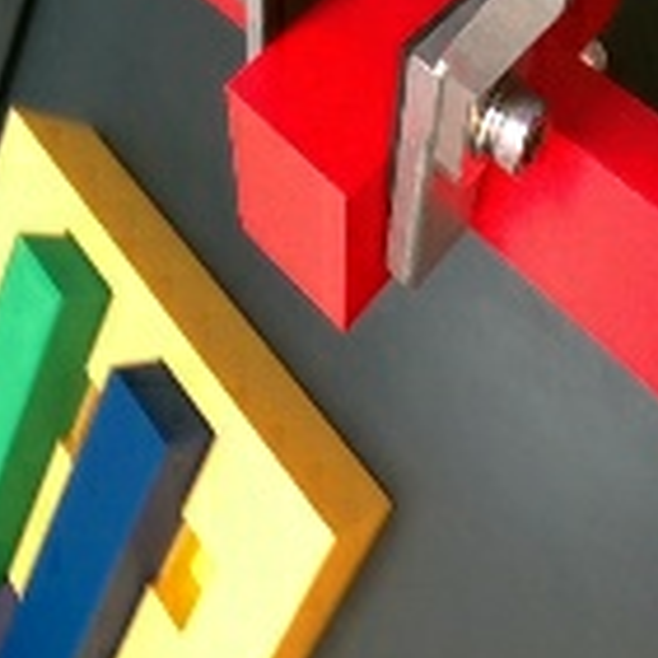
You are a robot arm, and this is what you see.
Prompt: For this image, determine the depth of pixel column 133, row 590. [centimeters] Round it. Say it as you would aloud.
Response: thirty-two centimetres

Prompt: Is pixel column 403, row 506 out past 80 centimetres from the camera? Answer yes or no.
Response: no

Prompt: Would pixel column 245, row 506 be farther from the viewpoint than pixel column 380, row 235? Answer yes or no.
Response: yes

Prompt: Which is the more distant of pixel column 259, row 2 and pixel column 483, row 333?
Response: pixel column 483, row 333

